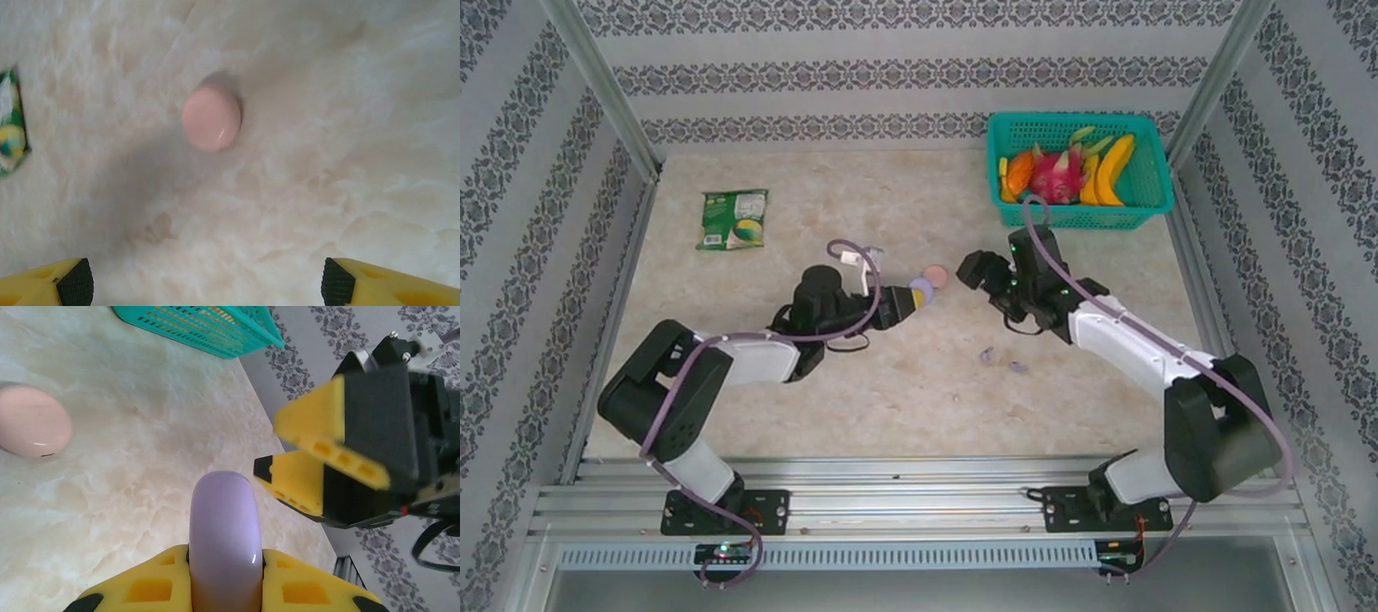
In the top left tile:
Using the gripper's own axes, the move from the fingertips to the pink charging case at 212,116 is 0 cm to the right, 0 cm up and 14 cm forward.
